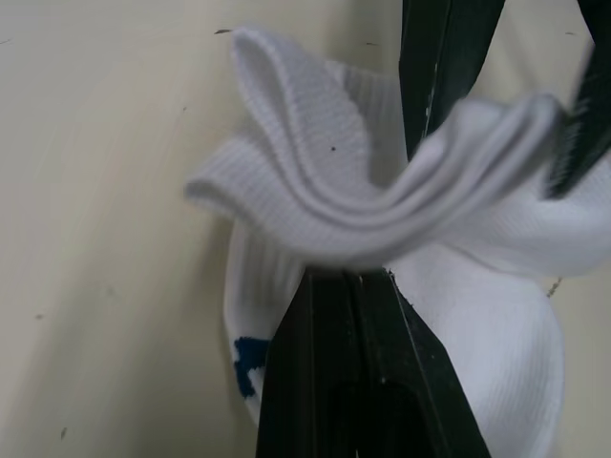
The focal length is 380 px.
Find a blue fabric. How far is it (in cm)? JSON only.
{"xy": [251, 348], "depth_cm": 9.1}
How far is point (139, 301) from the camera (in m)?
0.105
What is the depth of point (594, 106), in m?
0.061
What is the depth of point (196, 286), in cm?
10.6
